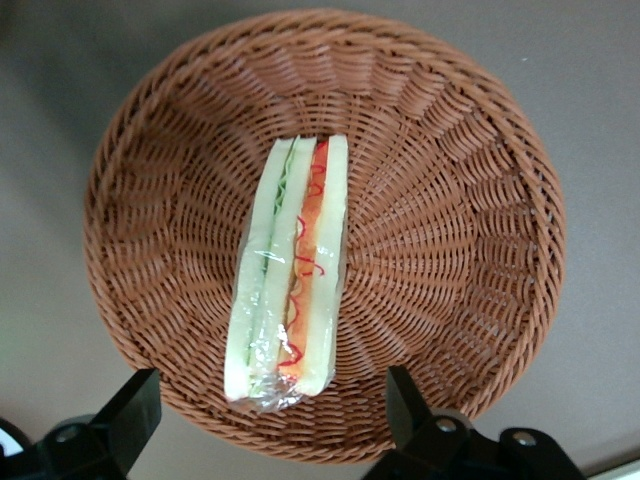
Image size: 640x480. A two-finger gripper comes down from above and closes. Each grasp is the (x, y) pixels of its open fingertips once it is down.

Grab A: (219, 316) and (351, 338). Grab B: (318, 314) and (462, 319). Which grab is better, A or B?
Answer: A

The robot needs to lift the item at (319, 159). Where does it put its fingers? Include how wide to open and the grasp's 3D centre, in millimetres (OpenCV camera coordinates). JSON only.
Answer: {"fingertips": [[216, 250], [361, 261]], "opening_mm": 78, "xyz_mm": [-19, 6, 206]}

